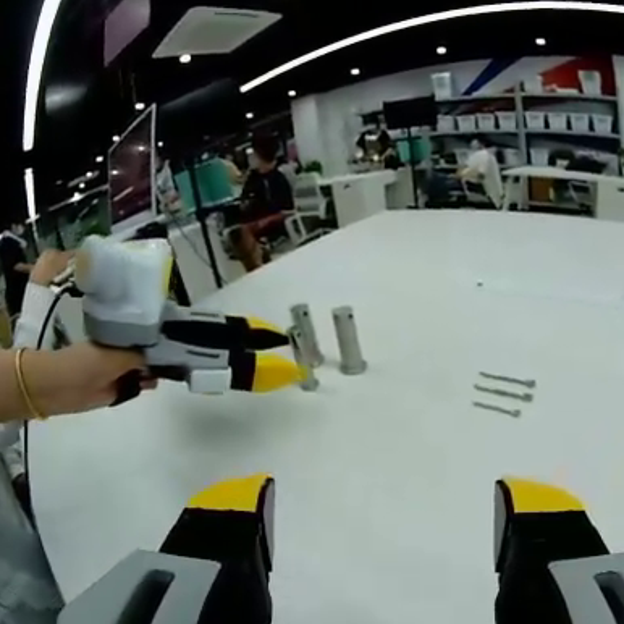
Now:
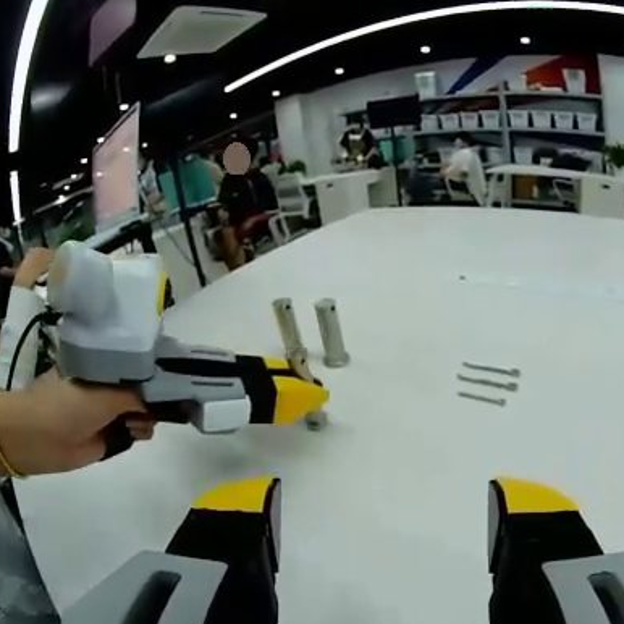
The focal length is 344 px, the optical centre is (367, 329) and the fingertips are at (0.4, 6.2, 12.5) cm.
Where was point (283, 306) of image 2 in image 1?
[301, 312]
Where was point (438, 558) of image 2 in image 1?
[446, 562]
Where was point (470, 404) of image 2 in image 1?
[484, 414]
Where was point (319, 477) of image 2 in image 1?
[330, 481]
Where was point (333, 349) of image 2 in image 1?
[351, 357]
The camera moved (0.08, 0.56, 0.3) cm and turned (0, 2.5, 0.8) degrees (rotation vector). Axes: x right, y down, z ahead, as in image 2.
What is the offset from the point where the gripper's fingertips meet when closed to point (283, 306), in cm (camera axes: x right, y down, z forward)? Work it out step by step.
In image 1: (301, 312)
Lens distortion: small
Corrected for the turn = (301, 312) rotated by (0, -2.5, -0.8) degrees = (285, 313)
Shift in y = 313 − 306 = 7 px, too small to triangulate
Depth ≈ 32.2 cm
Right of the camera ≈ -8.1 cm
Down from the camera ≈ -2.3 cm
Offset = (right, down, depth) − fingertips = (-8.1, -2.3, 32.2) − (0.4, 6.2, 12.5) = (-8.5, -8.5, 19.7) cm
Between the fingers? no
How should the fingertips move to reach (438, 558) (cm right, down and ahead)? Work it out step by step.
In image 1: (446, 562)
Lens distortion: too large to triangulate
Depth ≈ 15.3 cm
Right of the camera ≈ 3.8 cm
Down from the camera ≈ 12.4 cm
Offset = (right, down, depth) − fingertips = (3.8, 12.4, 15.3) − (0.4, 6.2, 12.5) = (3.4, 6.2, 2.8) cm
Between the fingers? no
